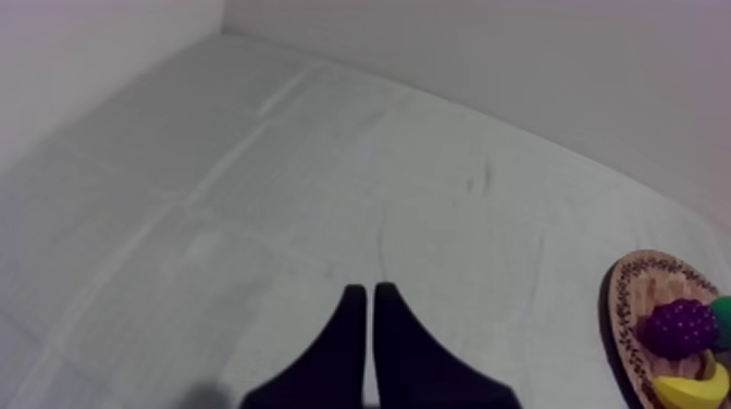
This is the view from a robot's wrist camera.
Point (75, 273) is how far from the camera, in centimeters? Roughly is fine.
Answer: 29 cm
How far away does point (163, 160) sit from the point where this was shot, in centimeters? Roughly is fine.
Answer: 42 cm
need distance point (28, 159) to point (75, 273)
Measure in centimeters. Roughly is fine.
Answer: 20 cm
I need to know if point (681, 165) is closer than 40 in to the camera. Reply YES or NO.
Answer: YES
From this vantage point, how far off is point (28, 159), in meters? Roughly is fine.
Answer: 0.37 m
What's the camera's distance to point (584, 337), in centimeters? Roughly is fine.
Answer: 36 cm
